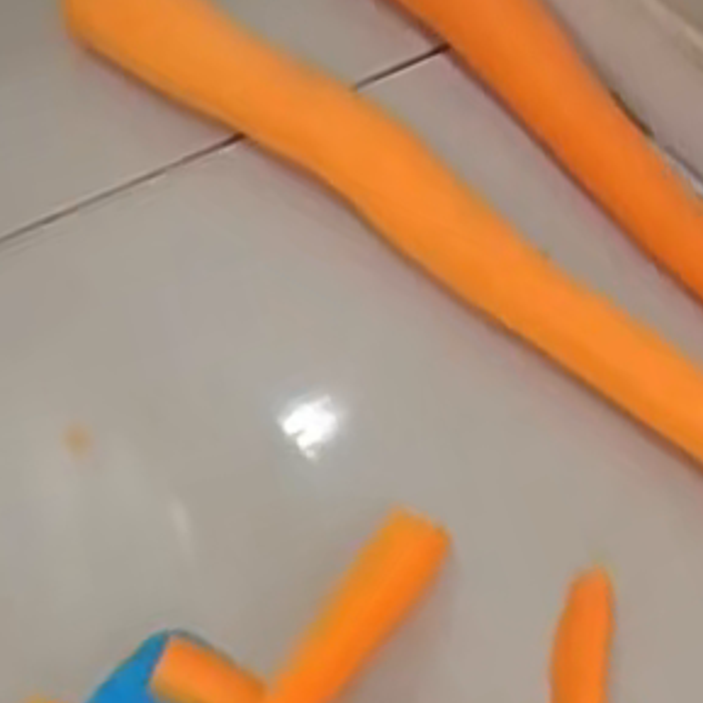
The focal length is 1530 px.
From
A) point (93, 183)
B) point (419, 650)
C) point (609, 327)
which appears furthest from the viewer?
point (93, 183)

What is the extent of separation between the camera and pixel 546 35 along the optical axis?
0.299 meters

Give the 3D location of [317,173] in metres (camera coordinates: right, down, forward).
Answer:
(-0.007, -0.035, 0.299)

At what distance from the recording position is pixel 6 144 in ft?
1.013

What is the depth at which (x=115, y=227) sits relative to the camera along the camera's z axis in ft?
0.978

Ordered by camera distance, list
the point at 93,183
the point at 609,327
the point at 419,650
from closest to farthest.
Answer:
1. the point at 419,650
2. the point at 609,327
3. the point at 93,183

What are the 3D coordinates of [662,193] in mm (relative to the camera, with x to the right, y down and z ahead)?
(60, -30, 294)

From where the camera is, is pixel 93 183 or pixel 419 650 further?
pixel 93 183

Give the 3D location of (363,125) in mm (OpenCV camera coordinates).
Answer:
(2, -44, 293)

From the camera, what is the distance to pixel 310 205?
0.295m

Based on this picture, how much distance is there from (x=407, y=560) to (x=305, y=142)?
93 millimetres

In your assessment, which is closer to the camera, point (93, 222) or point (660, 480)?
point (660, 480)

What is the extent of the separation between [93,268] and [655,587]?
12.0cm

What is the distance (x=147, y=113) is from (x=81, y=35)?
0.075ft

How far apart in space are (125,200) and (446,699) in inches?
4.67

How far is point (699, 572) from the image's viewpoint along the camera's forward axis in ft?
0.841

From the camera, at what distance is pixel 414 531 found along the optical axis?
0.252 metres

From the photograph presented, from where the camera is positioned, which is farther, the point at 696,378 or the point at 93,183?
the point at 93,183

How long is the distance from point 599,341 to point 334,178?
62mm

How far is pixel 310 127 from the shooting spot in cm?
29.9

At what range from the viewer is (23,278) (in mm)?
291

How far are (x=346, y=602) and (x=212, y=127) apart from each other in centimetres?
11.6

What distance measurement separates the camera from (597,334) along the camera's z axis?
275 millimetres
